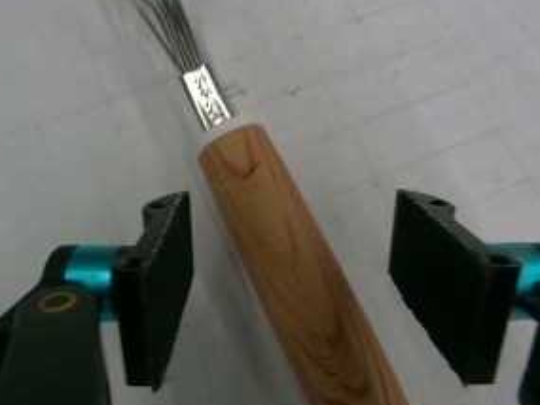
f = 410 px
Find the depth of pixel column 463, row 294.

The camera is 6.8 centimeters from pixel column 463, row 294.

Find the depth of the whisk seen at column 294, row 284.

The camera is 10.2 centimeters from the whisk seen at column 294, row 284.

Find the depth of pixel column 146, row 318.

The camera is 6.6 centimeters from pixel column 146, row 318.

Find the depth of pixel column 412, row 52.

The camera is 15.2 centimeters from pixel column 412, row 52.

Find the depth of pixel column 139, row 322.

The camera is 6.7 centimeters from pixel column 139, row 322.

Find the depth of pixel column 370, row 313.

The camera is 12.1 centimeters from pixel column 370, row 313.

